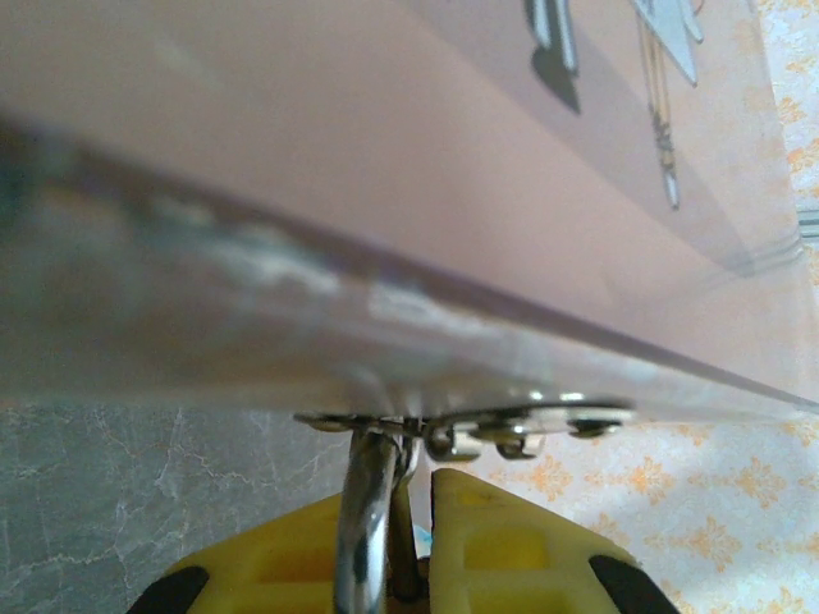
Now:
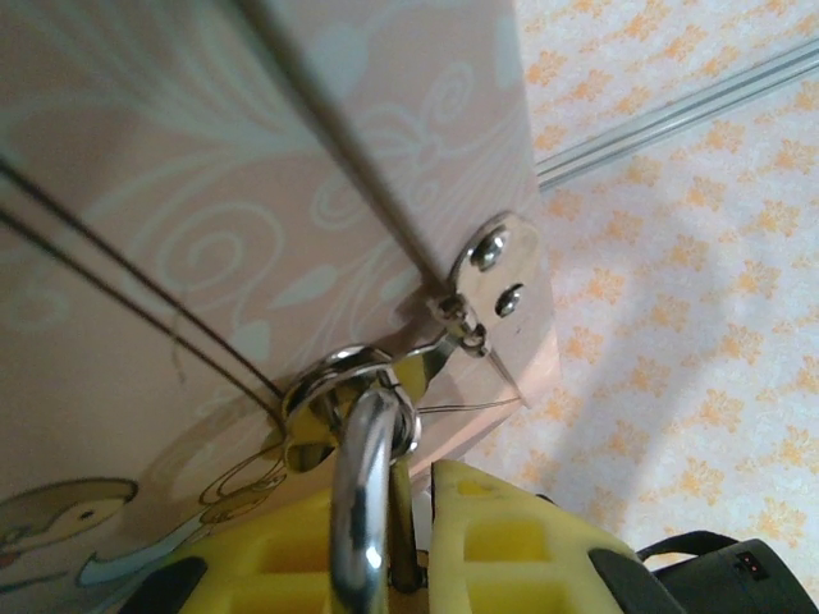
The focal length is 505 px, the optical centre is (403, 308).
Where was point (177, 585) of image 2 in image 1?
on the gripper
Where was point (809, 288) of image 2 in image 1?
out of view
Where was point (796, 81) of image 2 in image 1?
out of view
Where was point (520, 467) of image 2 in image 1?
hidden
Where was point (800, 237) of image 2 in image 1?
out of view
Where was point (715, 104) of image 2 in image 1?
out of view
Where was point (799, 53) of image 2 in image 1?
out of view
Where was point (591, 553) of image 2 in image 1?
on the gripper
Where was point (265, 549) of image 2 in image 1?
on the gripper
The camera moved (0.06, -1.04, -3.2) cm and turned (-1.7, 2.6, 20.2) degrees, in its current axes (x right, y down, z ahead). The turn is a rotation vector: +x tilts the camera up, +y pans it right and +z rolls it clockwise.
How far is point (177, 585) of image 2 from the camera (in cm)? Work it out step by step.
In image 1: it moves with the camera, so can't triangulate
Depth by eye: about 5.7 cm
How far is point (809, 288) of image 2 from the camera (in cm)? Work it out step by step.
In image 1: out of view, so can't triangulate
Depth by eye: about 64.3 cm
